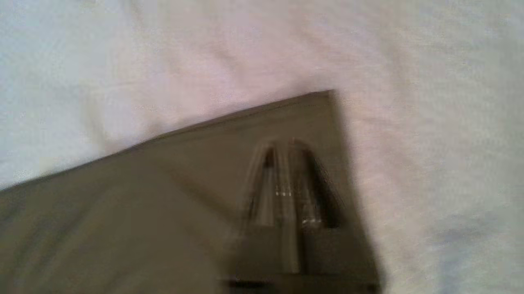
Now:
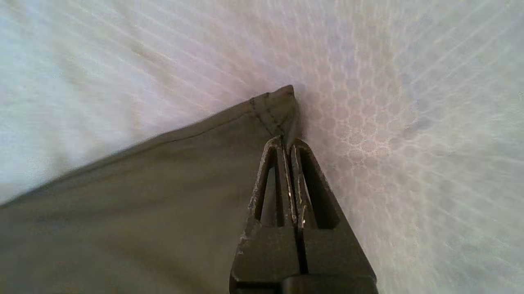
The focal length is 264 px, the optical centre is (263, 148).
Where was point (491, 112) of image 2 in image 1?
[480, 117]
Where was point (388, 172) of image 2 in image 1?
[398, 155]
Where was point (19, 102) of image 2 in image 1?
[131, 83]
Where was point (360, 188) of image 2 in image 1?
[376, 165]
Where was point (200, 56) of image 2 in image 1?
[266, 60]
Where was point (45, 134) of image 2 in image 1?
[146, 107]
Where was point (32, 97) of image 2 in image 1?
[140, 80]
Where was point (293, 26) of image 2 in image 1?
[338, 43]
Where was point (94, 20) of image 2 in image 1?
[191, 28]
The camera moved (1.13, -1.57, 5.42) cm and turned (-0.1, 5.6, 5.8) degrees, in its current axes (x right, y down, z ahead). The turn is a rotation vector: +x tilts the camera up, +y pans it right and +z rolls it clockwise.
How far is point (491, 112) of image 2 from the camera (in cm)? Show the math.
Same point in image 1: (480, 117)
Lens distortion: small
Corrected for the turn = (480, 117) rotated by (0.1, -5.6, -5.8) degrees = (436, 100)
Disparity in x = 436 - 491 = -55 px
Pixels from centre = 436 - 263 = 173 px
Depth = (focal length * move right - pixels from centre * move ahead) / disparity = (264 * 1.13 - 173 * 5.42) / (-55) = (298.32 - 937.66) / (-55) = -639.34 / (-55) = 11.6 cm
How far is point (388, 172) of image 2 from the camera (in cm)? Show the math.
Same point in image 1: (398, 155)
Lens distortion: small
Corrected for the turn = (398, 155) rotated by (0.1, -5.6, -5.8) degrees = (367, 142)
Disparity in y = 142 - 172 = -30 px
Pixels from centre = 142 - 148 = -6 px
Depth = (focal length * move down - pixels from centre * move ahead) / disparity = (264 * (-1.57) - (-6) * 5.42) / (-30) = (-414.48 - (-32.52)) / (-30) = -381.96 / (-30) = 12.7 cm
